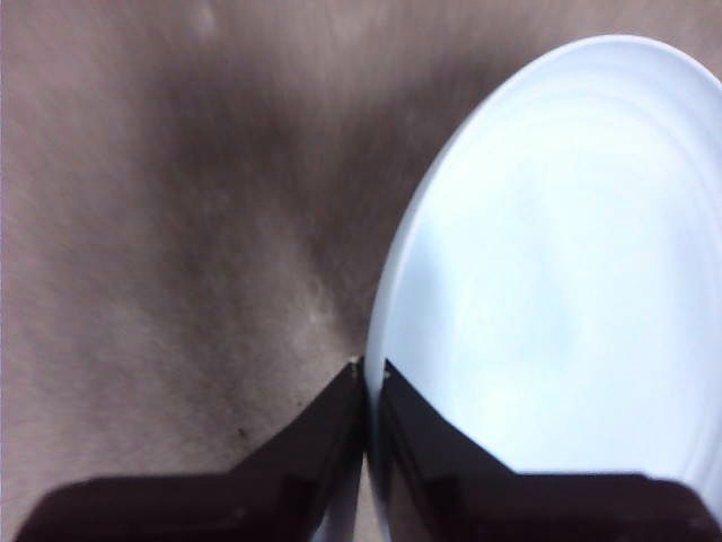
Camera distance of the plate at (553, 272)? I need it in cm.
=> Approx. 18.5 cm
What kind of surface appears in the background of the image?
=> A mottled brownish-grey surface
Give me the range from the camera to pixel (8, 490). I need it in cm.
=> Approx. 22.1 cm
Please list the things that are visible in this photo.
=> A pale plate or shallow dish and the dark jaws of a gripper are visible.
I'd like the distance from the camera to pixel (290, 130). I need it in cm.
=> Approx. 25.2 cm
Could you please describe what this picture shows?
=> The picture shows a dark gripper at the rim of a pale, smooth, round dish, above a blurry brownish surface.
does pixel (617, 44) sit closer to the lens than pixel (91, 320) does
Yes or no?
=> Yes
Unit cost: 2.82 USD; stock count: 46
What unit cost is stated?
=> The stated unit cost is 2.82 USD.
